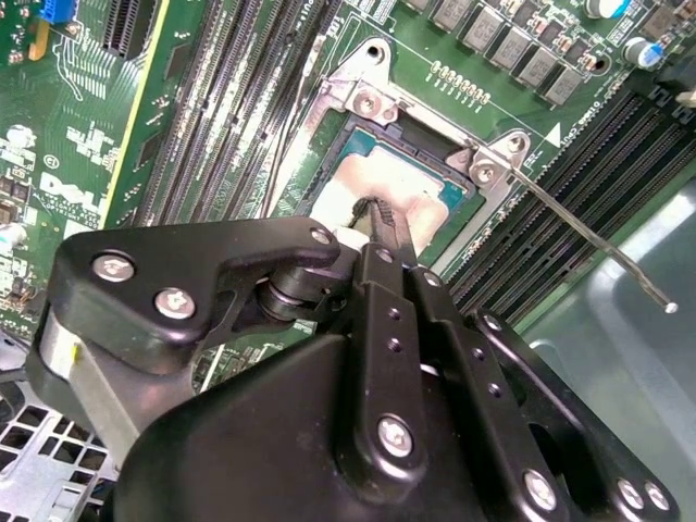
[request] Along the viewing direction, how far away is the surface at (637,184) (centimeters)?
[reply] Roughly 15 centimeters
[request] I'd like the distance from the camera to the surface at (536,502). I need it in centimeters.
[reply] Roughly 6 centimeters
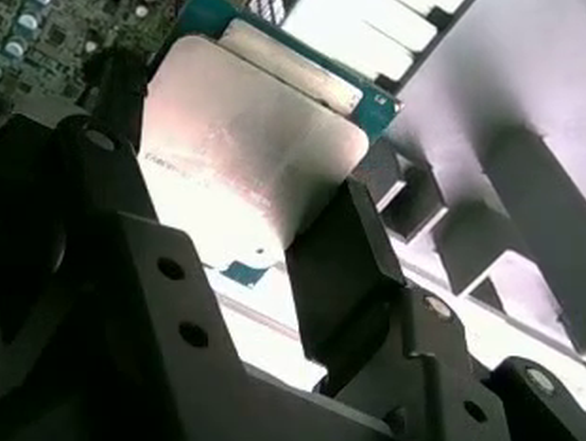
[request] Along the viewing direction, how far away is the surface at (205,105) (centimeters)?
[reply] Roughly 14 centimeters
[request] I'd like the distance from the camera to the surface at (401,197). I need it in centimeters.
[reply] Roughly 39 centimeters
